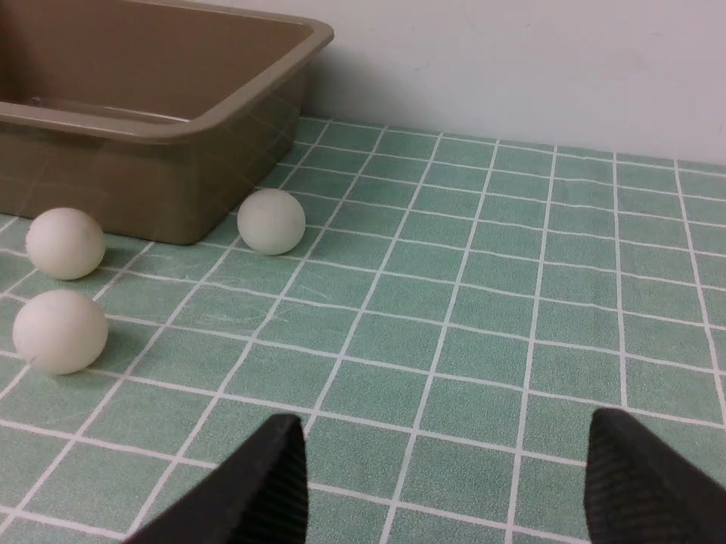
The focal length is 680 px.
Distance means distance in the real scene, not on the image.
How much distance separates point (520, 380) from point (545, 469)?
0.190 ft

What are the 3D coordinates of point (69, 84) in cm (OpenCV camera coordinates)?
(-25.5, -16.4, 63.2)

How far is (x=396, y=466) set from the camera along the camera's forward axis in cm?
30.3

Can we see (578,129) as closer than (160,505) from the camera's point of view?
No

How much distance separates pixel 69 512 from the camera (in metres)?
0.288

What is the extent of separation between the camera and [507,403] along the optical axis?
0.335 metres

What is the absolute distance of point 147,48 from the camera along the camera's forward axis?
0.592 meters

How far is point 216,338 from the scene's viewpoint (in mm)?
378

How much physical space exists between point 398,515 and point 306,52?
33.3 centimetres

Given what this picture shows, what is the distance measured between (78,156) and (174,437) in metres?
0.185

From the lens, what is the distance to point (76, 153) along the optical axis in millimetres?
409

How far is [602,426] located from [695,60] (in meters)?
0.513

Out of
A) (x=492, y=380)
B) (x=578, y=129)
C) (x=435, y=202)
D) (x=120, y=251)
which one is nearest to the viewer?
(x=492, y=380)

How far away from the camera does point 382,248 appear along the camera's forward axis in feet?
1.490

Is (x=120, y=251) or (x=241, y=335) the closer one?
(x=241, y=335)

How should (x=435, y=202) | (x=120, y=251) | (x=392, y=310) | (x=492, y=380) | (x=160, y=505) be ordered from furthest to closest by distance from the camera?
(x=435, y=202) > (x=120, y=251) > (x=392, y=310) > (x=492, y=380) > (x=160, y=505)

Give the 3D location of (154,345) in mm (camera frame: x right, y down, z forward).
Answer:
(-109, 39, 373)

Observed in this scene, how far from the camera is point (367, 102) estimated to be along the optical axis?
0.621m

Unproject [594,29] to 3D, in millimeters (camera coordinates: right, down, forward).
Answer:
(183, -192, 533)

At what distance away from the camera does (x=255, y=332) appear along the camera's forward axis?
1.252 ft

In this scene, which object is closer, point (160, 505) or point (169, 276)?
point (160, 505)

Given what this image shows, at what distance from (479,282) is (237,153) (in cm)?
17.9

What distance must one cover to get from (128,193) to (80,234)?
38 mm
